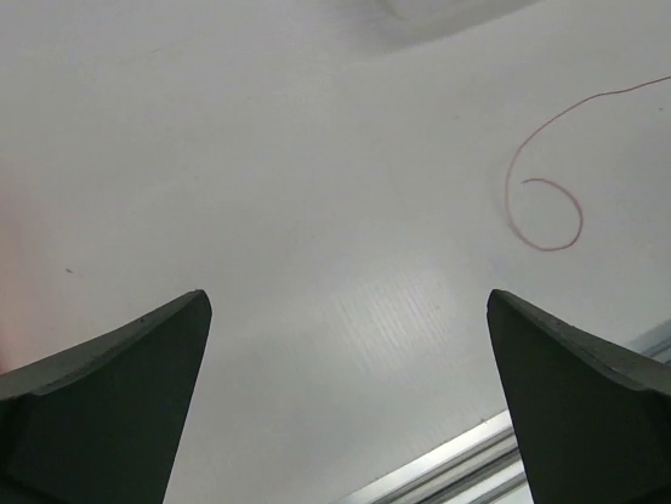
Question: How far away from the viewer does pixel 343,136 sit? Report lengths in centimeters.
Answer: 45.5 cm or so.

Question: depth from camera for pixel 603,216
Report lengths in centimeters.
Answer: Somewhere near 44.6 cm.

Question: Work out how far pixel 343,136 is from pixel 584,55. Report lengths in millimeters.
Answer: Roughly 272 mm in a straight line.

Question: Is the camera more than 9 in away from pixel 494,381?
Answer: yes

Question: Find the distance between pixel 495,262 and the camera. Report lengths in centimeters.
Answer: 43.3 cm from the camera.

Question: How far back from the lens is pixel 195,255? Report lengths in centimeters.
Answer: Estimated at 42.7 cm.

